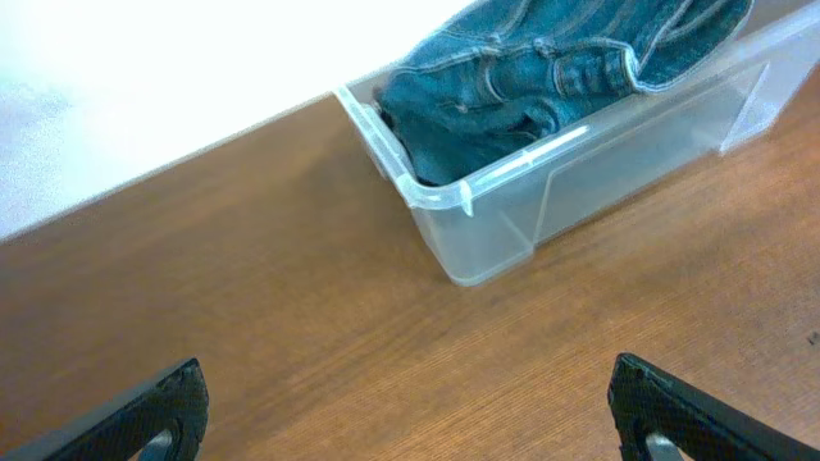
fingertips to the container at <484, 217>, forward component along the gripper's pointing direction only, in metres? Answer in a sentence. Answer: Ignoring sideways offset, the container is ahead of the fingertips along the approach axis by 0.185 m.
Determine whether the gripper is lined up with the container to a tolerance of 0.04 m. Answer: no
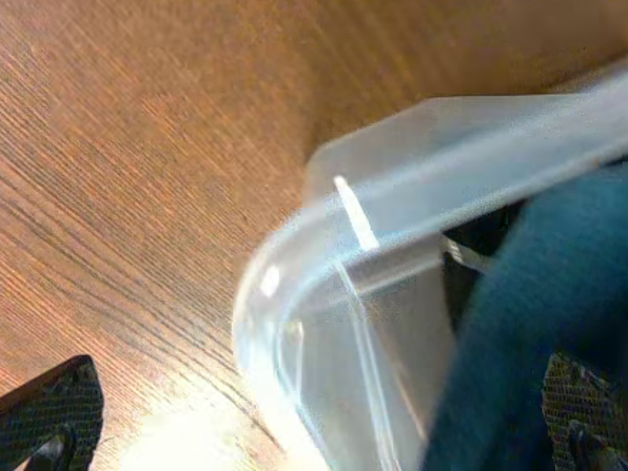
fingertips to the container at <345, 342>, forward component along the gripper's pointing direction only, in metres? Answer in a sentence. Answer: Ignoring sideways offset, the container at <345, 342> is ahead of the fingertips along the approach axis by 0.121 m.
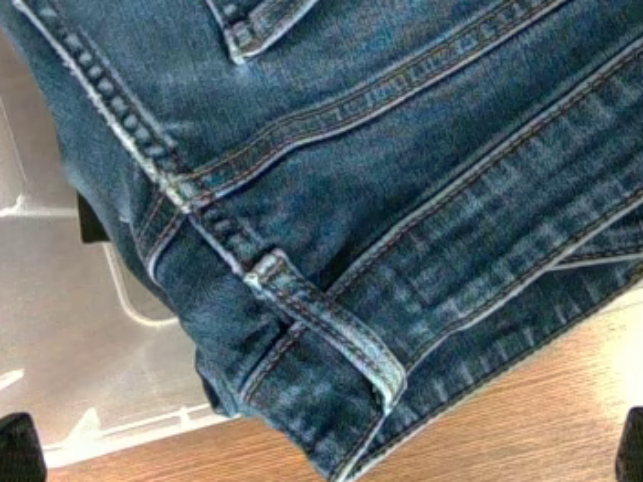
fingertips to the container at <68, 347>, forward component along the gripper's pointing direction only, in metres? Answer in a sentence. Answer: Ignoring sideways offset, the container is ahead of the fingertips along the approach axis by 0.143 m.
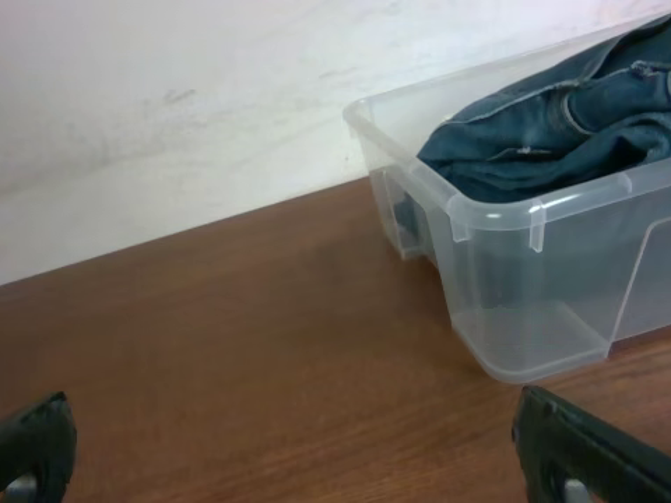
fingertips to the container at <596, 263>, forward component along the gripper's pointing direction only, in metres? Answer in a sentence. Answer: Ignoring sideways offset, the container is ahead of the fingertips along the approach axis by 0.141 m.
